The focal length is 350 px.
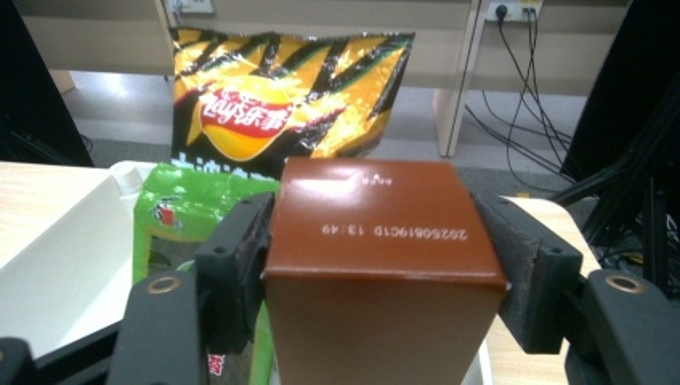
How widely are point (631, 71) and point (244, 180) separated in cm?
117.0

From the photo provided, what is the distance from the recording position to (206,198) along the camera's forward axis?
7.92 inches

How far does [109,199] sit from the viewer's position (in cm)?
29.1

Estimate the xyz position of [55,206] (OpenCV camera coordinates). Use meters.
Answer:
(-0.318, 0.015, 0.386)

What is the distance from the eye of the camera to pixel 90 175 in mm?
432

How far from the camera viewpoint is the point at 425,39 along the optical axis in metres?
1.334

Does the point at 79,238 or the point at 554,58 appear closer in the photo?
the point at 79,238

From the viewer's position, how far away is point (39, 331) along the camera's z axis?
9.38 inches

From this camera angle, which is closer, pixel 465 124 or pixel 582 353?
pixel 582 353

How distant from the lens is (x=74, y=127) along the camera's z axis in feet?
4.025

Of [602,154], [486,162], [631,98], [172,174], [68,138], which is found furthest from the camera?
[486,162]

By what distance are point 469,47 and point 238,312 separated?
4.782 feet

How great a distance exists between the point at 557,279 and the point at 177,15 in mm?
1649

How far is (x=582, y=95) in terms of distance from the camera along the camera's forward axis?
4.462ft

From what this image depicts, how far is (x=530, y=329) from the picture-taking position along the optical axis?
7.3cm

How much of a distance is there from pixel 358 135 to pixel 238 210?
11.1 centimetres

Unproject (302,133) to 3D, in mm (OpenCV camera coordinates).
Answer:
(-21, -32, 191)

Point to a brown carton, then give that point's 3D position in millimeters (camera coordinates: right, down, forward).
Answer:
[377,295], at (8, 22, 75)
